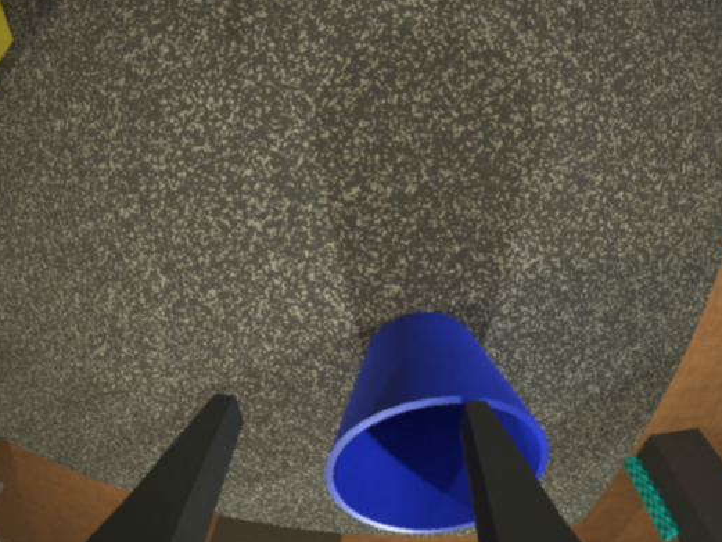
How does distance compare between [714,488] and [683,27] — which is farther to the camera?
[714,488]

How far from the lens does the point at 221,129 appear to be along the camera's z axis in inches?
6.46

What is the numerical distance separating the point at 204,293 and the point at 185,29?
0.133 metres

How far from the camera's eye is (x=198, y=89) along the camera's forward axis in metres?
0.157

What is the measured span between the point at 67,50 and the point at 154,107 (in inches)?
2.88

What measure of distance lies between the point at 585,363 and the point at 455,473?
10.5cm

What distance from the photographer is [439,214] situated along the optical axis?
0.175 m

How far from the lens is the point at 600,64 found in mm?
142

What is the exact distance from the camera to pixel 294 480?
253mm

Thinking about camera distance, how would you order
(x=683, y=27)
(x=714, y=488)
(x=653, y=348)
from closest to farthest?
1. (x=683, y=27)
2. (x=653, y=348)
3. (x=714, y=488)

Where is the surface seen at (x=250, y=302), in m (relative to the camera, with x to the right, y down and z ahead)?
(-0.058, 0.016, 0.198)

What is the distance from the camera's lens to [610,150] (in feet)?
0.516

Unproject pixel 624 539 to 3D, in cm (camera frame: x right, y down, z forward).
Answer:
(154.4, 159.6, 155.3)

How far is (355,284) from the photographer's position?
191mm

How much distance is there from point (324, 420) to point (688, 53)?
299 mm

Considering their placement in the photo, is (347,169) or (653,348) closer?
(347,169)

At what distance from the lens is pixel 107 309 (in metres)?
0.205

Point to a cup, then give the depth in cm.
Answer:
(420, 444), 19.0 cm
